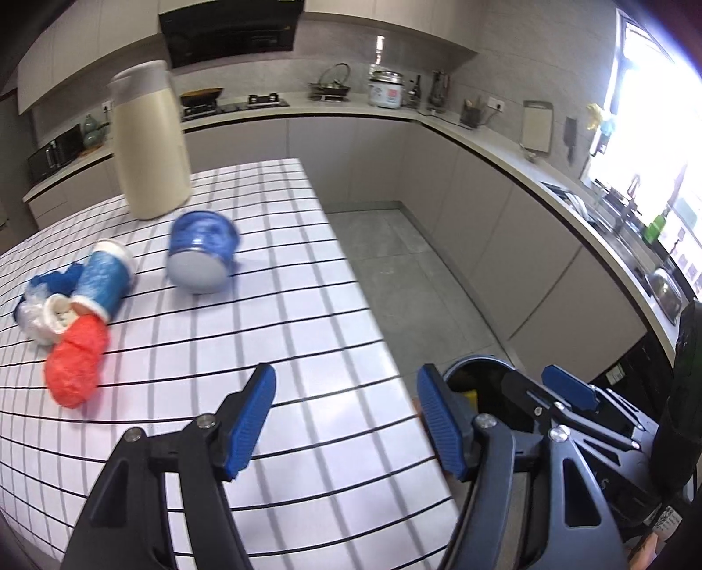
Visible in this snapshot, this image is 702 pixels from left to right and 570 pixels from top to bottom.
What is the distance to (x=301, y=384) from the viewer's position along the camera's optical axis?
0.677 feet

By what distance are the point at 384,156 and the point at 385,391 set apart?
71.15 inches

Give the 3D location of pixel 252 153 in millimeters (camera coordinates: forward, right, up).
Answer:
(1375, -540, 878)

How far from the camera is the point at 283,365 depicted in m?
0.216

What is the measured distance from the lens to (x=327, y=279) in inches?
11.25

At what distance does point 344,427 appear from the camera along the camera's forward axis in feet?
0.611

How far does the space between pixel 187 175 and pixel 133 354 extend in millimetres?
319

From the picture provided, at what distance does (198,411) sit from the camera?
0.591ft

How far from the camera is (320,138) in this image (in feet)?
4.714

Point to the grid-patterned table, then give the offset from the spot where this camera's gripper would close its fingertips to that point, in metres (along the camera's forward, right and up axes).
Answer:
[307, 351], offset (0.097, -0.030, -0.011)

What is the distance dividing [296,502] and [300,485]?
14mm

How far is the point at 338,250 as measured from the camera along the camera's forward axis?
12.66 inches

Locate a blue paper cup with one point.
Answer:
(103,281)

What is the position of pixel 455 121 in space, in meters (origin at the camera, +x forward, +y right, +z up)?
(1.539, 0.839, 1.319)

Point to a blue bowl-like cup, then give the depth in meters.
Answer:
(202, 252), 0.213 meters

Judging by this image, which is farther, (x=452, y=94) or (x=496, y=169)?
(x=452, y=94)

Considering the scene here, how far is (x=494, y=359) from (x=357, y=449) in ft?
1.314

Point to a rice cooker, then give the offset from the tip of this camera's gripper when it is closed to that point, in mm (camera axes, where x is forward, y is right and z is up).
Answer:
[386, 88], offset (1180, 285, 1390)

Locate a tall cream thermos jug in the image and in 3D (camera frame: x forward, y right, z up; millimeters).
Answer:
(149, 140), at (262, -281, 230)

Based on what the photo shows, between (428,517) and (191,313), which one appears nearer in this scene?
(428,517)

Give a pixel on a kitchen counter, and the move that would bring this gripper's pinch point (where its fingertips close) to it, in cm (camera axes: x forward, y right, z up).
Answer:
(483, 140), offset (107.6, 82.6, 96.1)

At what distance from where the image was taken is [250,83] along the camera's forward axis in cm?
138.7

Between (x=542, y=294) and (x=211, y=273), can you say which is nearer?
(x=211, y=273)
